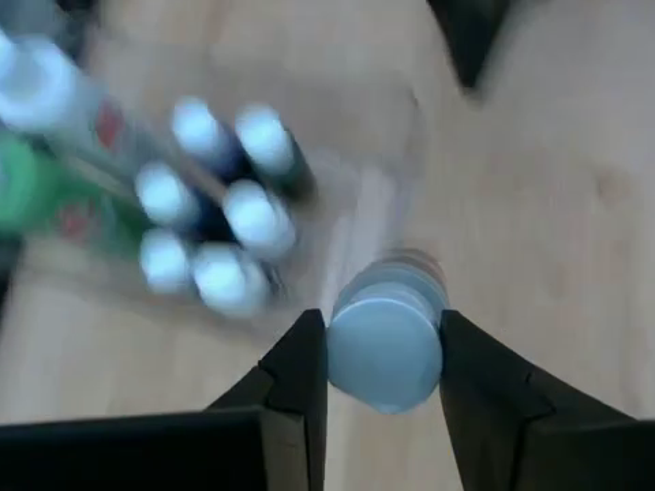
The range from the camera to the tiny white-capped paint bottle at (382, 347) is 8.4 cm.
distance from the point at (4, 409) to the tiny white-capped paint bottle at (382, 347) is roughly 39.2 cm
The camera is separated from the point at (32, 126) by 22.6 cm.
